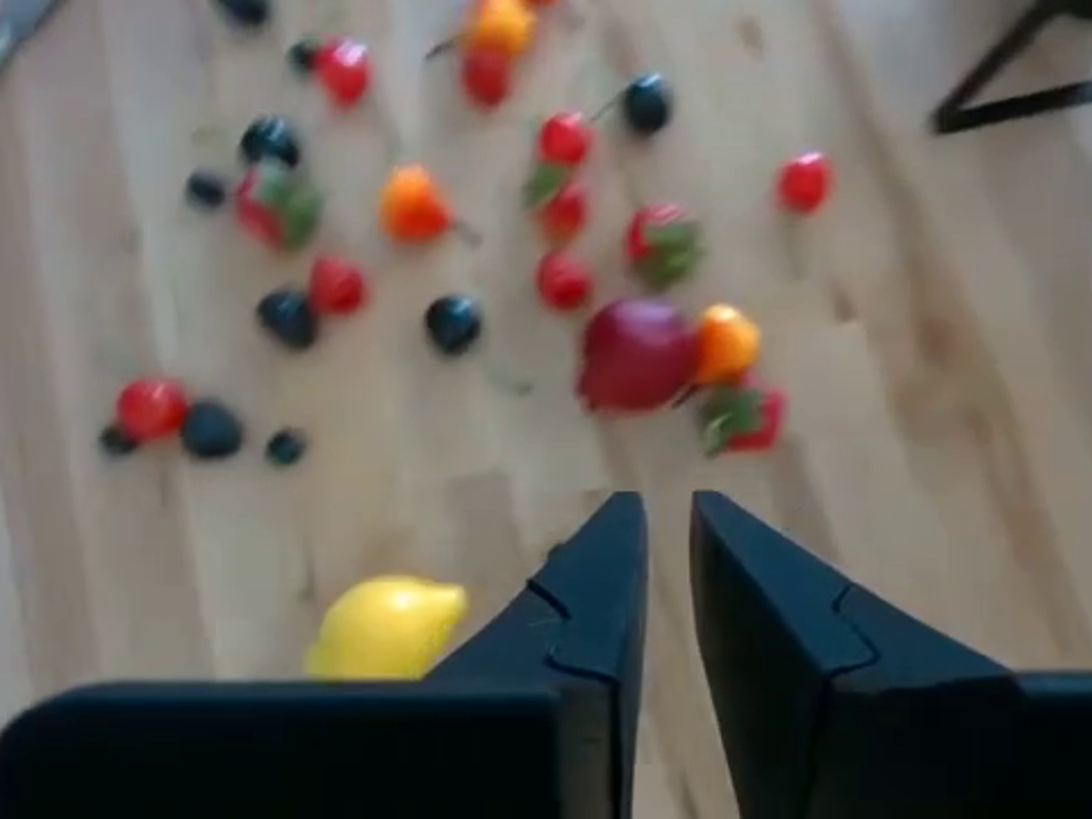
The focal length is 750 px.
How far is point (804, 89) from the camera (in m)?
0.366
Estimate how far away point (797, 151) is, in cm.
36.0
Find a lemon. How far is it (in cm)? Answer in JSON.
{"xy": [383, 626], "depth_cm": 27.4}
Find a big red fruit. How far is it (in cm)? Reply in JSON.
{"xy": [635, 356], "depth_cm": 29.6}
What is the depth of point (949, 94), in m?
0.352
